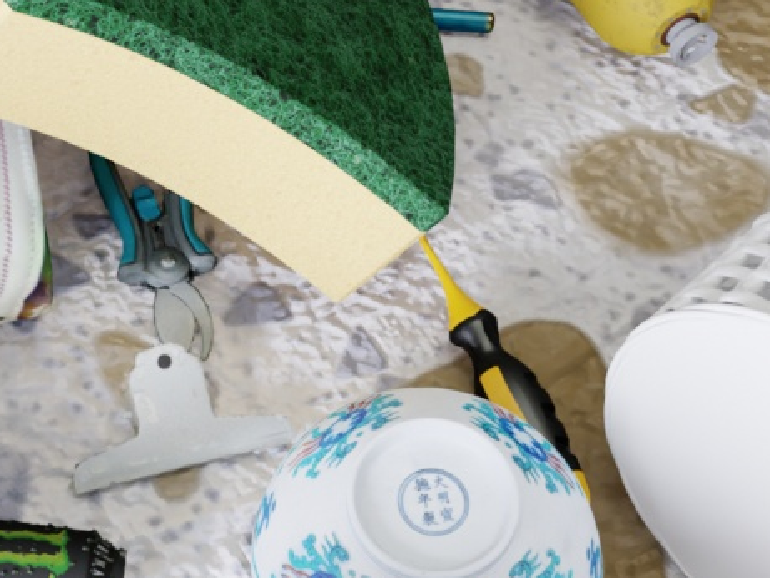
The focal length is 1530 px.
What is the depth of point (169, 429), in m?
0.656
